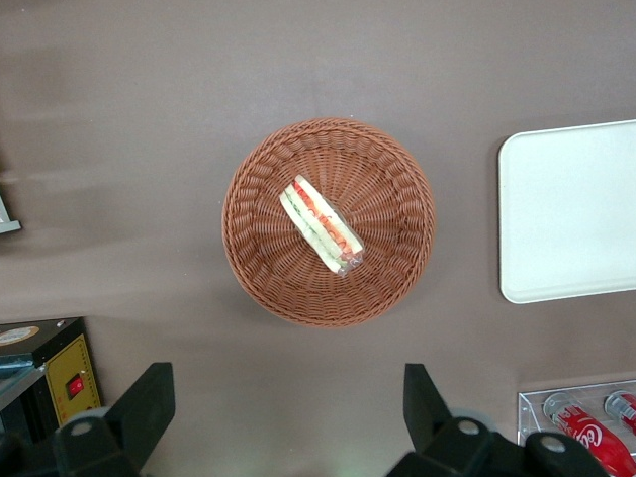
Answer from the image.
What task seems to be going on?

The robot seems to be moving food between containers, likely putting a wrapped sandwich into a wicker basket or taking it out.

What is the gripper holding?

Nothing; its black jaws are open and empty.

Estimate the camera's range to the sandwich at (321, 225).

494 millimeters.

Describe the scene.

A wrapped sandwich lies in a round brown wicker basket on a plain grey surface, with a pale rectangular tray to the right. Red bottles sit in a clear container at the lower right, and a black and yellow device with a red switch is at the lower left. Two black gripper jaws reach in from the bottom edge.

